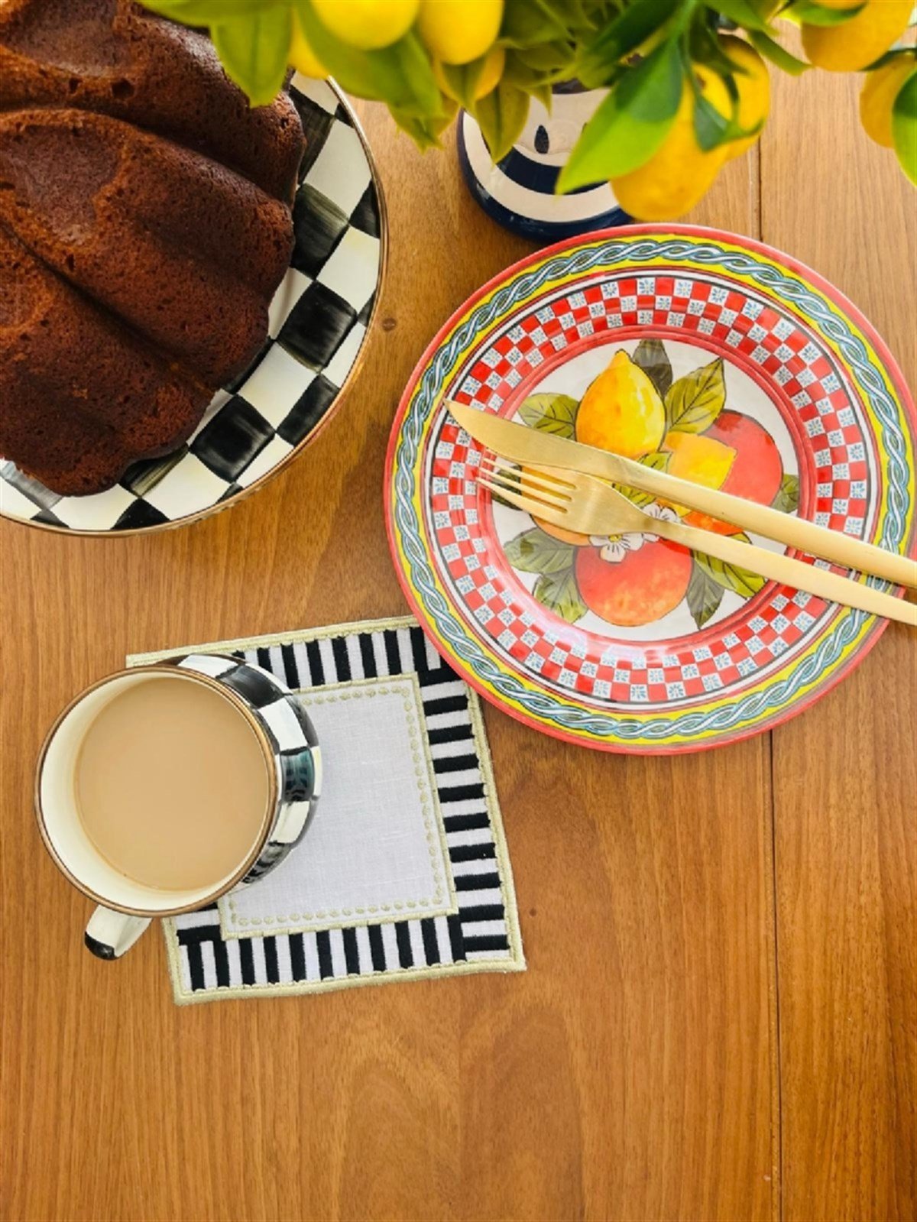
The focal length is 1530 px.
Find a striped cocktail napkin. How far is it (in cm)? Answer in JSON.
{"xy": [367, 831], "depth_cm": 63.0}
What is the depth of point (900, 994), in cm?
61.3
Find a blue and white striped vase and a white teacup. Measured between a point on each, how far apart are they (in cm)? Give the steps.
Blue and white striped vase: at (539, 171), depth ~ 57.3 cm
White teacup: at (278, 818), depth ~ 58.9 cm
Gap across the image ~ 26.4 cm
Depth gap = 58.9 - 57.3 = 1.6 cm
Distance = sqrt(gap across the image**2 + depth gap**2) = sqrt(26.4**2 + 1.6**2) = 26.4 cm
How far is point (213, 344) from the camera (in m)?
0.565
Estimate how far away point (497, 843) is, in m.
0.619
